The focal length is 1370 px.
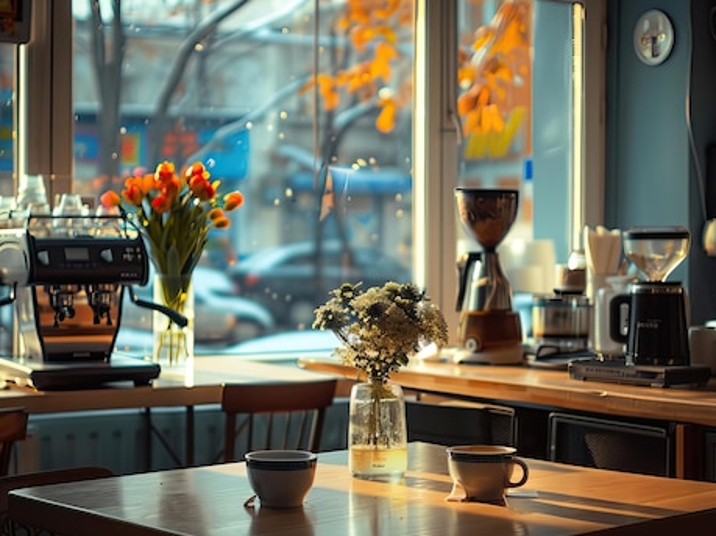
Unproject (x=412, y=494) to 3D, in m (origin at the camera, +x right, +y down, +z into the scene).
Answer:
(0.09, 0.36, 2.16)

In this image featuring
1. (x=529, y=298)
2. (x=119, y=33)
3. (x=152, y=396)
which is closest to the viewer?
(x=152, y=396)

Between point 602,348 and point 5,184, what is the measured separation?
172cm

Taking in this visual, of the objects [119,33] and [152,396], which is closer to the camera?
[152,396]

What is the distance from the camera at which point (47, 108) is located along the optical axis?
3862 millimetres

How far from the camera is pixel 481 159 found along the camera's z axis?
15.4ft

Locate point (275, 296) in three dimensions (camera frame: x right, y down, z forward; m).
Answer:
(-0.26, 0.09, 4.32)

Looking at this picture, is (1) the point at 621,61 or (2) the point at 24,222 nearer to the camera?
(2) the point at 24,222

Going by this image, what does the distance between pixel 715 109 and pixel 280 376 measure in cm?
188

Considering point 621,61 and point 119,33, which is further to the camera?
point 621,61

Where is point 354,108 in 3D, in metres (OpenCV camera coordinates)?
(-0.01, -0.52, 4.44)

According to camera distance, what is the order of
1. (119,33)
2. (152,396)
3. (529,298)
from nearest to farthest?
(152,396), (119,33), (529,298)

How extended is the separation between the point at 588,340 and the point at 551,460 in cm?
70

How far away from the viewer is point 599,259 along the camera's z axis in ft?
12.9

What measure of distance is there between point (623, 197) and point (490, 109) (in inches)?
23.7

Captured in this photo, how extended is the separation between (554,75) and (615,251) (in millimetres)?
1131

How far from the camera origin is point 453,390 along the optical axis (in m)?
3.53

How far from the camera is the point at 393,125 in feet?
14.9

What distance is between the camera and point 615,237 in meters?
3.90

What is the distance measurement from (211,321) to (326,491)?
2.10 meters

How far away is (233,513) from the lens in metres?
1.99

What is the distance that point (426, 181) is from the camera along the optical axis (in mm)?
4547

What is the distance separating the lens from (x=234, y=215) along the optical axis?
423 cm
